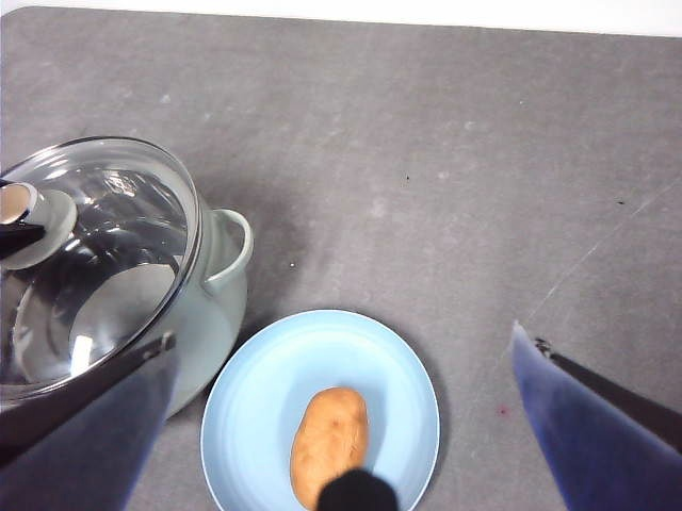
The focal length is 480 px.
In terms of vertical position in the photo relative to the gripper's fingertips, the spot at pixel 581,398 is further down.
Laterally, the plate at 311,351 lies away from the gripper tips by 1.4 inches left.
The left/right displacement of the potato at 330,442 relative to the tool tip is 0.5 inches left.
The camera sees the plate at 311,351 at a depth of 17.7 inches.
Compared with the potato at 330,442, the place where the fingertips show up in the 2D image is higher.
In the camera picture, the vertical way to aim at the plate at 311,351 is down.
